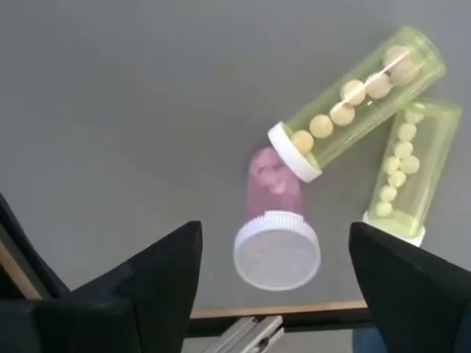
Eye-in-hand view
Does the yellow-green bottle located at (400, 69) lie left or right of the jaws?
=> Right.
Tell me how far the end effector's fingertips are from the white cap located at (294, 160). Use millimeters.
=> 29 mm.
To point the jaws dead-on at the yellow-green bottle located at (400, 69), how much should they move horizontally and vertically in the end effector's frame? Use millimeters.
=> 46 mm right, 54 mm up.
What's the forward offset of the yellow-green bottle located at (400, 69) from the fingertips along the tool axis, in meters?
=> 0.026 m.
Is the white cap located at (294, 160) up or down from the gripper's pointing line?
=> Up.
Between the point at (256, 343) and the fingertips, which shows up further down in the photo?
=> The point at (256, 343).
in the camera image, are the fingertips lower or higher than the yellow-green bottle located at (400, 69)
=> Lower.
